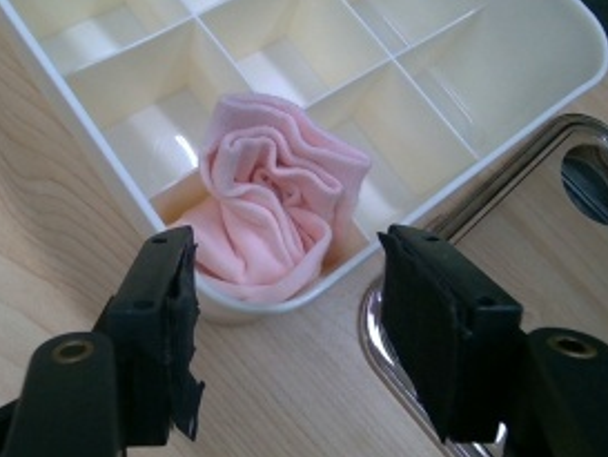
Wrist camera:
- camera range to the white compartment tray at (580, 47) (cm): 22
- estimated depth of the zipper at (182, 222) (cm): no zipper visible
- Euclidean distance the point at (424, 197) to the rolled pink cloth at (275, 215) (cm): 10
